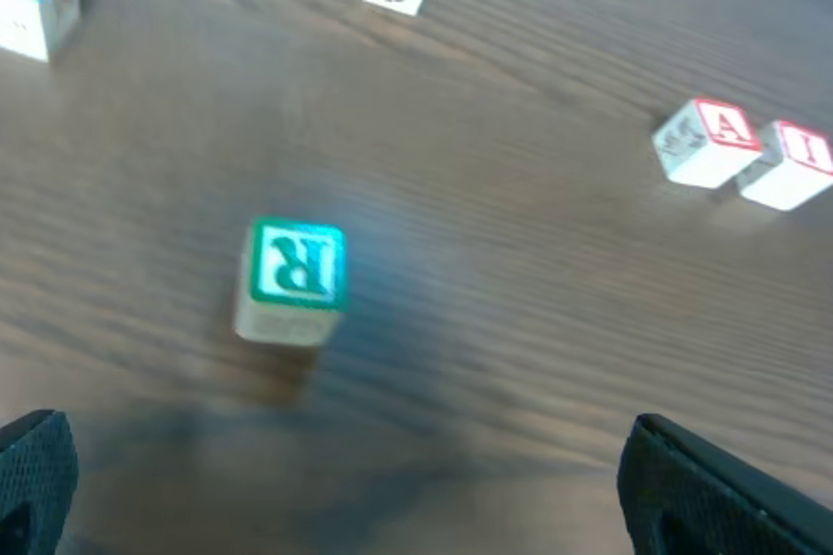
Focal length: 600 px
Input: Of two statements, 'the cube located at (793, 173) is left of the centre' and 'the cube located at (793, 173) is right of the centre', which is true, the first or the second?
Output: The second.
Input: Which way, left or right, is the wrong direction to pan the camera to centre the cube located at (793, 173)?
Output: Left.
